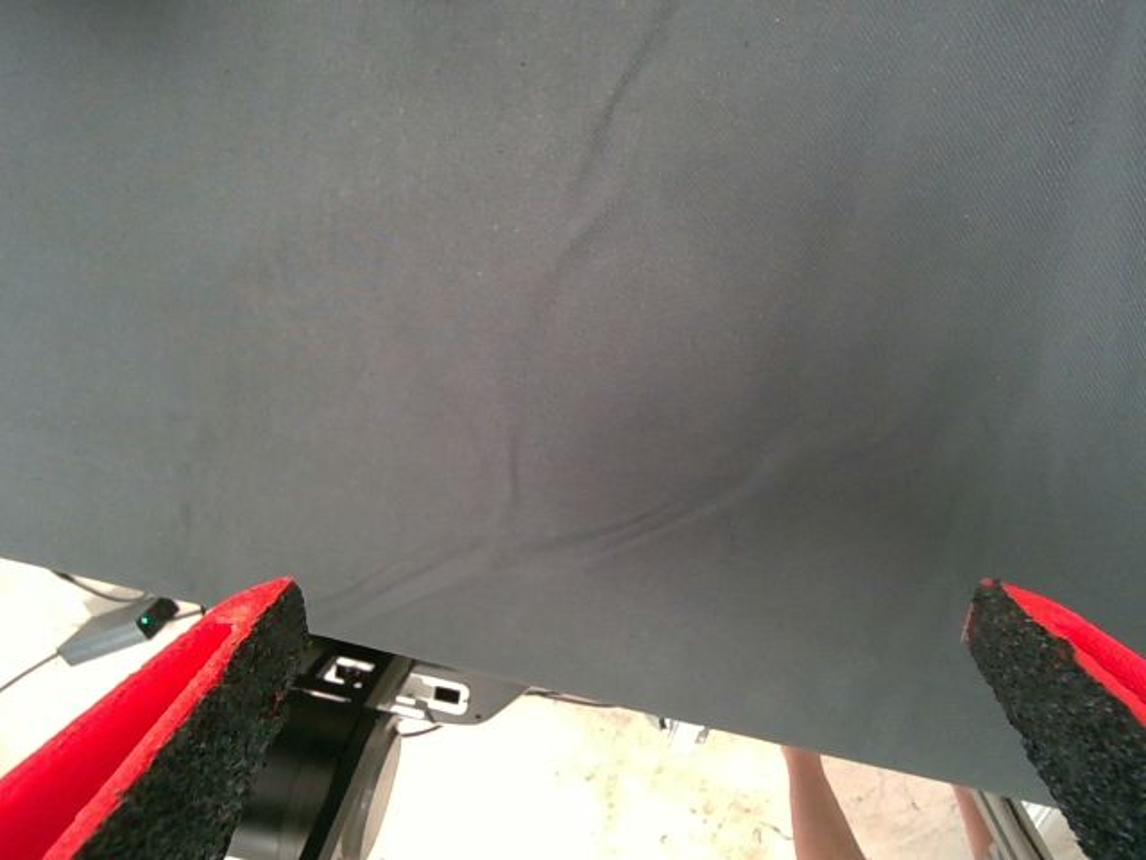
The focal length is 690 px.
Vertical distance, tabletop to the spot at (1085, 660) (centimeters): 14.8
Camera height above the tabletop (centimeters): 21.2
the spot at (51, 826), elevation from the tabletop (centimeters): 17.3
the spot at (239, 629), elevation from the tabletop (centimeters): 14.6
